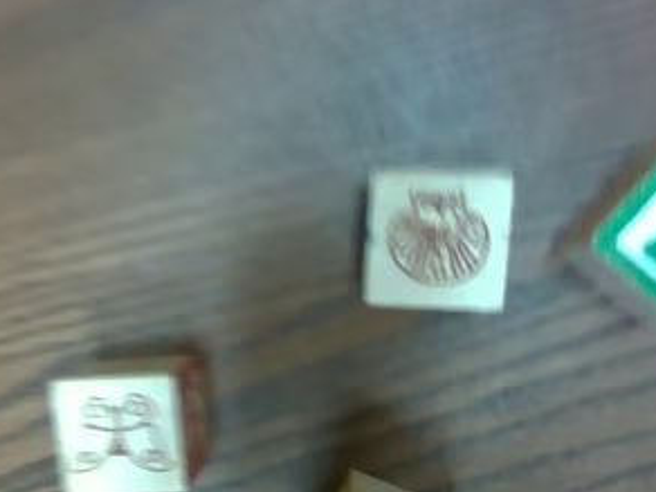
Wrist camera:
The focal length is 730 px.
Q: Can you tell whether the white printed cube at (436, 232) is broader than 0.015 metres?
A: Yep.
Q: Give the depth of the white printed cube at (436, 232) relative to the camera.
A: 15.6 centimetres from the camera.
